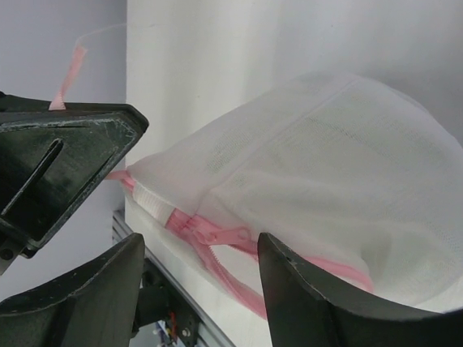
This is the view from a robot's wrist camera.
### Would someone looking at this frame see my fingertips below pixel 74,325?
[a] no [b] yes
[a]

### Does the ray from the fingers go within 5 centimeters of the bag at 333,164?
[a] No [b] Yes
[a]

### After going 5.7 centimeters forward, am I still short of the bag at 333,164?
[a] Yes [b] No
[a]

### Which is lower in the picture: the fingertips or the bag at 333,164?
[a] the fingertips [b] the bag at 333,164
[a]

